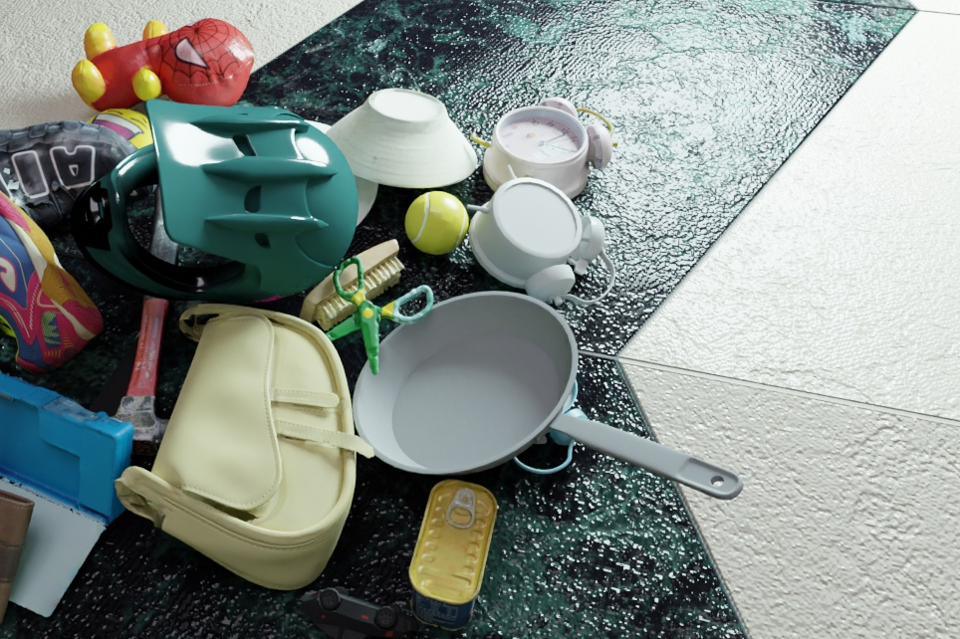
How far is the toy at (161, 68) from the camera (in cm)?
111.5
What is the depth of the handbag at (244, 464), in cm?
75.9
